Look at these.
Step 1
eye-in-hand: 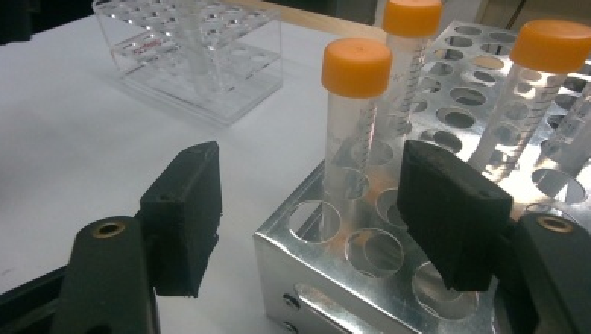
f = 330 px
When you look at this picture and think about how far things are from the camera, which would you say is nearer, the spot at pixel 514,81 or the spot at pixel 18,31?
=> spot at pixel 514,81
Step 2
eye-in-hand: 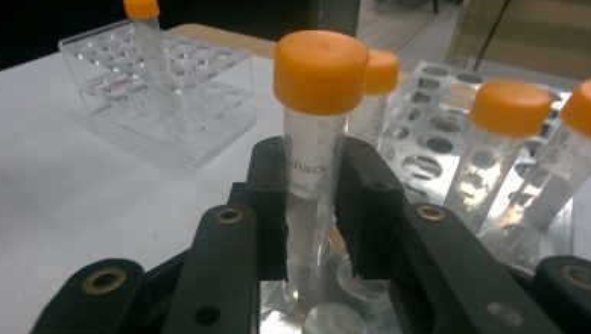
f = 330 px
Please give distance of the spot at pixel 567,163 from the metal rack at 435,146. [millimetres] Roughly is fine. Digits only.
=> 61
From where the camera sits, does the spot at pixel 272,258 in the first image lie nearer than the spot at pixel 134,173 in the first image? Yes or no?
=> Yes.
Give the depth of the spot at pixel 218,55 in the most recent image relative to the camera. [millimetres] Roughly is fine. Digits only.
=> 275
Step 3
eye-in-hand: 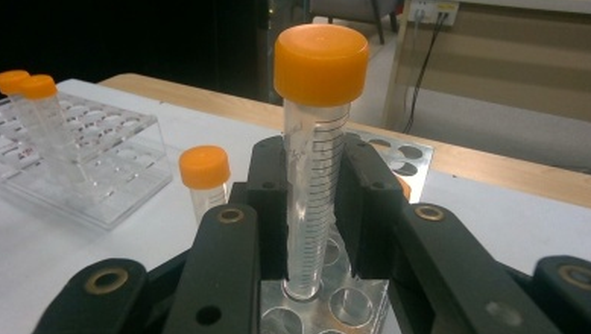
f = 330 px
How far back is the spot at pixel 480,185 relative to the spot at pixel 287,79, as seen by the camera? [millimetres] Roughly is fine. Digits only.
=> 270
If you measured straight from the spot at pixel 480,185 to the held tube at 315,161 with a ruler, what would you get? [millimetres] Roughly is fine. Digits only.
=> 317
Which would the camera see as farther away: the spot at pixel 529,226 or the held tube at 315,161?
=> spot at pixel 529,226
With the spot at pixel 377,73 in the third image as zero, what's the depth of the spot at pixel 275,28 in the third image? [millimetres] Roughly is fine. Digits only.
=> -956
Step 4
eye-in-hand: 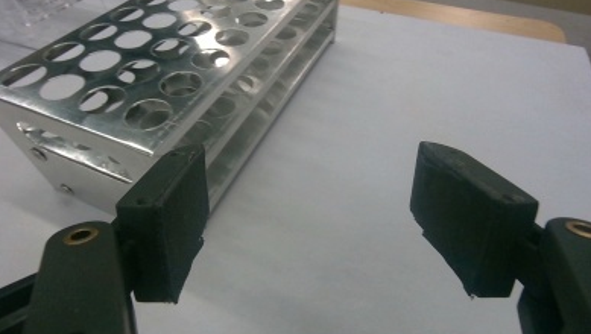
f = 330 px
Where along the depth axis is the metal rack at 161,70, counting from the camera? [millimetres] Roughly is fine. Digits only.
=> 154
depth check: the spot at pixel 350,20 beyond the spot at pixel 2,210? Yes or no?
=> Yes.
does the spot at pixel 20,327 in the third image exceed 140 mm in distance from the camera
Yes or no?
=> Yes.
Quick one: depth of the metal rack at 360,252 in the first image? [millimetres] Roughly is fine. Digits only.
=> 112
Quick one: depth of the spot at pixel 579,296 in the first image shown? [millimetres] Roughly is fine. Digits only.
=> 53
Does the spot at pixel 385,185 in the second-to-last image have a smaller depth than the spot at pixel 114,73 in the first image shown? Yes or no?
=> Yes.
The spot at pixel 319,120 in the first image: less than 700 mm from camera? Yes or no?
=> Yes.
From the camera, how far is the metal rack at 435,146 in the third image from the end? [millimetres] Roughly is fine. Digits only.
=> 175
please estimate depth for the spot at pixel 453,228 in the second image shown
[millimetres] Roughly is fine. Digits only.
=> 68
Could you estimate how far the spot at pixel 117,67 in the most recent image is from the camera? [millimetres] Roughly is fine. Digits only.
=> 155
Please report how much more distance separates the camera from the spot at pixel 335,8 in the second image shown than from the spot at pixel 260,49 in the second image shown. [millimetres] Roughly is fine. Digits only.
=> 1119
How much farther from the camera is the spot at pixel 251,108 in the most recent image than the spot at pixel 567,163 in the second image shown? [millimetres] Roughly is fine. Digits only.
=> 75
